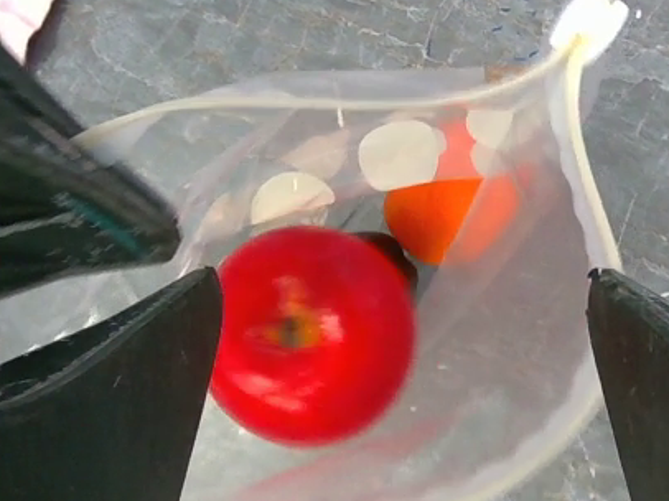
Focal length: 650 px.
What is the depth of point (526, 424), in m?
0.336
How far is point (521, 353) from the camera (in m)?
0.341
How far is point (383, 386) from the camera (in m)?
0.215
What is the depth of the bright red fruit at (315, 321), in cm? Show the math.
Physical span ~ 7.2 cm
Endpoints: (306, 446), (322, 227)
Span in pixels = sqrt((322 - 306)**2 + (446 - 227)**2) = 220 px
Distance from the camera = focal length * physical span / span in pixels = 650 * 7.2 / 220 = 21.3 cm
